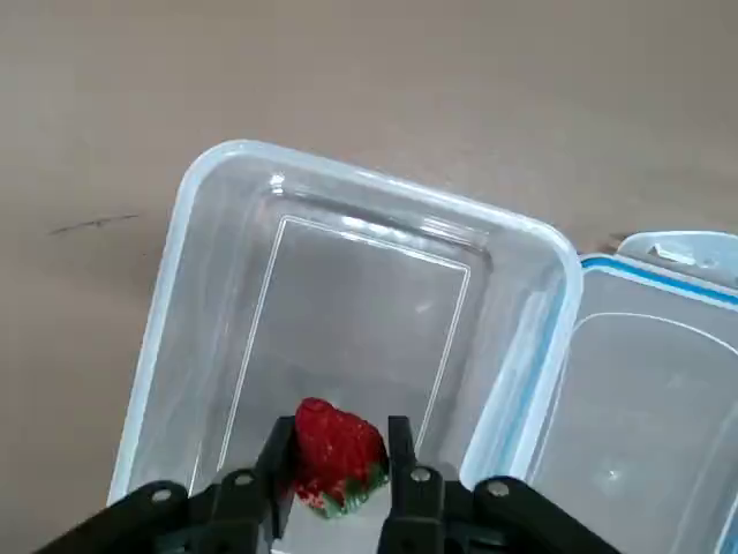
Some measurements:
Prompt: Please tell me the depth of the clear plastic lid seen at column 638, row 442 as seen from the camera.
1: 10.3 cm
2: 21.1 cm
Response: 2

